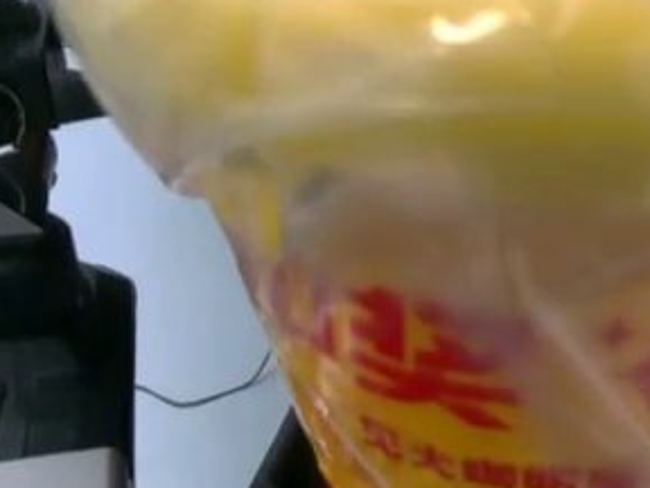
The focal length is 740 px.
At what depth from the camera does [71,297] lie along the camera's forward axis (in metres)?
0.557

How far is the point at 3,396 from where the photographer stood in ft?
1.690

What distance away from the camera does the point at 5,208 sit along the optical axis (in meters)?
0.486

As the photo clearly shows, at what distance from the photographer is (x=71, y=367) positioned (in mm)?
542

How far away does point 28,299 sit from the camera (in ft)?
1.761

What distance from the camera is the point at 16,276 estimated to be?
1.725 feet

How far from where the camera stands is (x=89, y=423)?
505 millimetres
